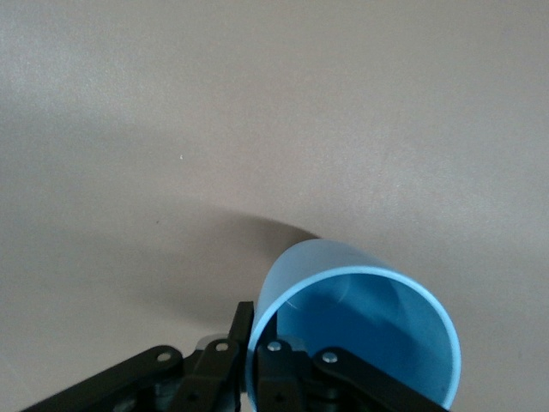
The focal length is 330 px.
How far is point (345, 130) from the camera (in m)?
0.202
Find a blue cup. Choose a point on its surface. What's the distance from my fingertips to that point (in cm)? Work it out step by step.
Where the fingertips would meet: at (256, 335), depth ≈ 16.4 cm
Blue cup: at (334, 296), depth ≈ 21.6 cm
Forward = object depth - fingertip depth = 21.6 - 16.4 = 5.2 cm
Right of the fingertips ≈ 4.8 cm
Down from the fingertips ≈ -0.6 cm
Distance = √(forward² + right² + down²) = √(5.2² + 4.8² + (-0.6)²) = 7.1 cm
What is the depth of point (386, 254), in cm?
21.7
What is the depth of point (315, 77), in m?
0.196
